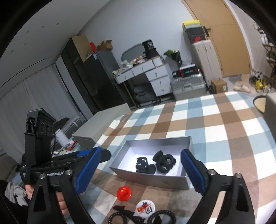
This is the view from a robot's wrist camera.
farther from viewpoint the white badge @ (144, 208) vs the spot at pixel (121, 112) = spot at pixel (121, 112)
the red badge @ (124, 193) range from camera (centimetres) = 21.0
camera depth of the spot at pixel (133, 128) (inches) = 19.3
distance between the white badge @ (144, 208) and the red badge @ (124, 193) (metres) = 0.070
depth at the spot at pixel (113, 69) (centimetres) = 199.7
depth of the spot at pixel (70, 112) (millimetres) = 2806
